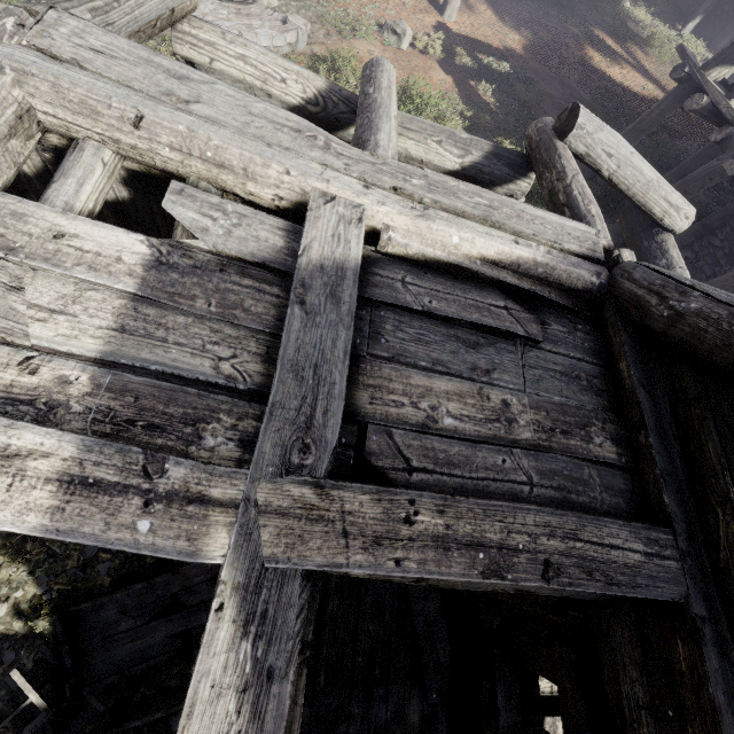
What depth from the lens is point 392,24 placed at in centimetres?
1003

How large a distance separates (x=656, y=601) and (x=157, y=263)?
3.55 meters

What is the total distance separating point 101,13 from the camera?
257 centimetres

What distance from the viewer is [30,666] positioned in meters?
4.39

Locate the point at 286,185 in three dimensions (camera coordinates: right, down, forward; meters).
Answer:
(-0.53, -1.19, 2.41)

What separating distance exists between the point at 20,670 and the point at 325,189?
5.84 meters

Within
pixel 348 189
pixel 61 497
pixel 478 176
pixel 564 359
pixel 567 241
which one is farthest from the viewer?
pixel 478 176

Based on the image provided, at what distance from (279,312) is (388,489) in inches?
46.7

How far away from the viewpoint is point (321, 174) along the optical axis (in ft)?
8.03

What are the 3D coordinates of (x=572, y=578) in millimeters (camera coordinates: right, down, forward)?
(1067, 1096, 1901)

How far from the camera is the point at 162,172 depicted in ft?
9.27

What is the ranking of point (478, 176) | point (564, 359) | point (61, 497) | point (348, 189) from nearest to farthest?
point (61, 497)
point (348, 189)
point (564, 359)
point (478, 176)

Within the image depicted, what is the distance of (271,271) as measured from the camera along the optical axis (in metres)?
2.31

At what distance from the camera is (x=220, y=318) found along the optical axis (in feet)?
6.81

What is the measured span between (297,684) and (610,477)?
218 cm

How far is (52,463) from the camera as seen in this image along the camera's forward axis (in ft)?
4.77

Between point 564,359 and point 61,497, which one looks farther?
point 564,359

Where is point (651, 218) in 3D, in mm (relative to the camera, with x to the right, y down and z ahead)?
(3947, -2057, 5082)

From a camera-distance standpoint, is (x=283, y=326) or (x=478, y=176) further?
(x=478, y=176)

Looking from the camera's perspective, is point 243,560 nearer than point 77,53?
Yes

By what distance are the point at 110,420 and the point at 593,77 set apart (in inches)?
720

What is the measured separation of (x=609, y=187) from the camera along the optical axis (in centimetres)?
1024

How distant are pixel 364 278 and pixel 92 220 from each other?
1591 millimetres
